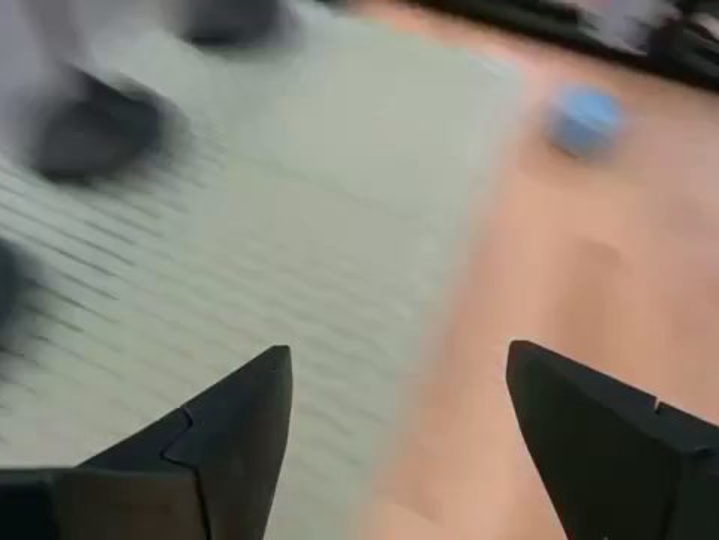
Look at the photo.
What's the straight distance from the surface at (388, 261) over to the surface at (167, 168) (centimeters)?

20.0 centimeters

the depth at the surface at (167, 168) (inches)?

15.7 inches

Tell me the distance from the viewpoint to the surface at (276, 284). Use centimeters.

34.7 centimeters

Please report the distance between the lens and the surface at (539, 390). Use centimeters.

9.2 centimeters

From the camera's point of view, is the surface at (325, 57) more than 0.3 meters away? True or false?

true

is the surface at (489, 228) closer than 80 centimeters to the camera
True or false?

true

